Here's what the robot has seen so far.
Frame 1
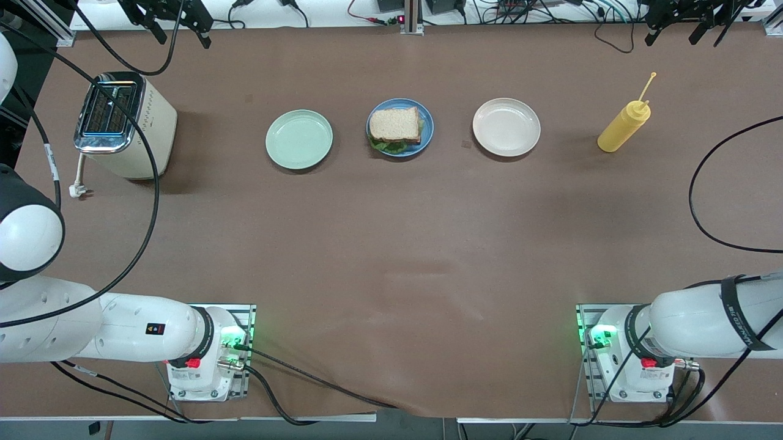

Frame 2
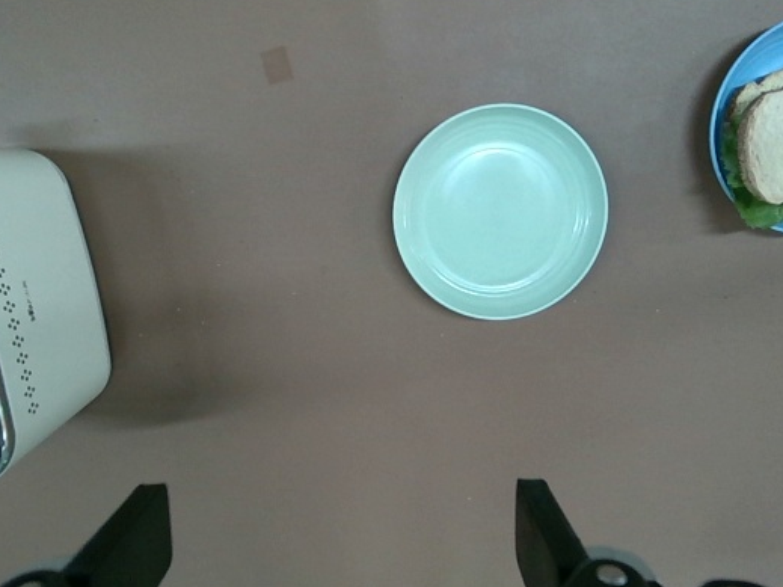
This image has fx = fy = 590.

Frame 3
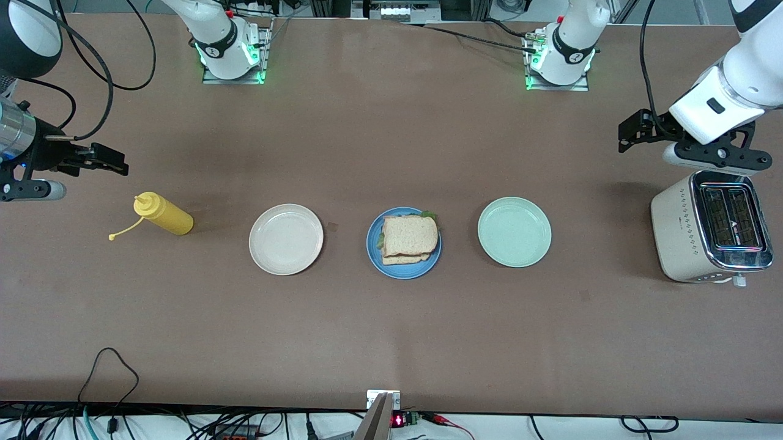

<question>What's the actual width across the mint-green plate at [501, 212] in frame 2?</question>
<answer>20 centimeters</answer>
